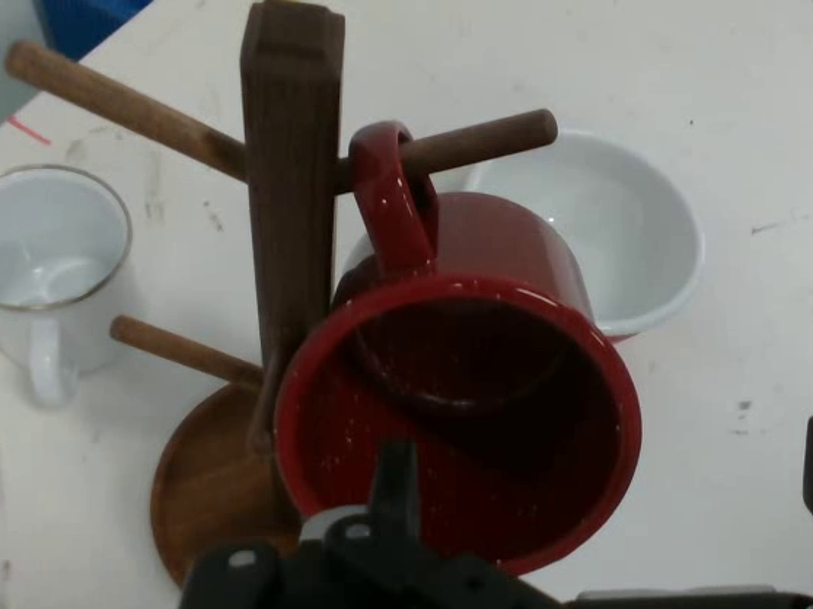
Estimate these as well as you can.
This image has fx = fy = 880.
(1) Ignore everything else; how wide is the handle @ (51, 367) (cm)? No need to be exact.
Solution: Approx. 2 cm.
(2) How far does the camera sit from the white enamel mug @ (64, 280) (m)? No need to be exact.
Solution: Approx. 0.50 m.
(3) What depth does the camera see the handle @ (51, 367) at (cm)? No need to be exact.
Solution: Approx. 43 cm.
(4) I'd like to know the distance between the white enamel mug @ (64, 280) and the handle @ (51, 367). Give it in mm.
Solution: Approx. 81 mm.
